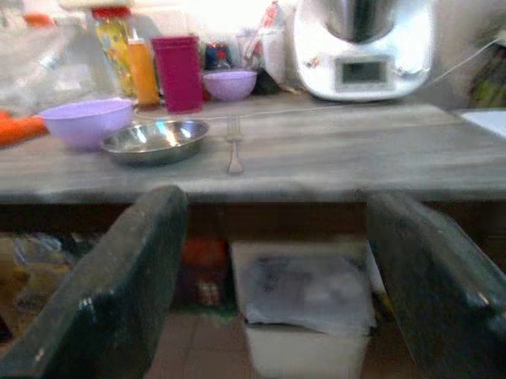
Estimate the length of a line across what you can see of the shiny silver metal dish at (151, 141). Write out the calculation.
Actual span ~ 14.4 cm
Opposite edges: (103, 141), (202, 141)
Span in pixels = 202 - 103 = 99 px
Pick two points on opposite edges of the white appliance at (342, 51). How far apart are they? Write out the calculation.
Actual span ~ 27.4 cm
Opposite edges: (294, 51), (432, 51)
Span in pixels = 432 - 294 = 138 px
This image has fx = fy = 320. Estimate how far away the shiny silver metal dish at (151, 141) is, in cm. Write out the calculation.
Depth = focal length * actual span / span in pixels = 320 * 14.4 / 99 = 46.5 cm
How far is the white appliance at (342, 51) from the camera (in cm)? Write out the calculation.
Depth = focal length * actual span / span in pixels = 320 * 27.4 / 138 = 63.5 cm
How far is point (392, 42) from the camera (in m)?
0.652
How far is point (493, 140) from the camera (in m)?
0.423
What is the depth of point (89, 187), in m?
0.384
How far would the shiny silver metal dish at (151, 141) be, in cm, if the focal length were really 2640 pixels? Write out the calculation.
Depth = focal length * actual span / span in pixels = 2640 * 14.4 / 99 = 384.0 cm
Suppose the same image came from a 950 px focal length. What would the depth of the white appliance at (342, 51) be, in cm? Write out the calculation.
Depth = focal length * actual span / span in pixels = 950 * 27.4 / 138 = 188.6 cm
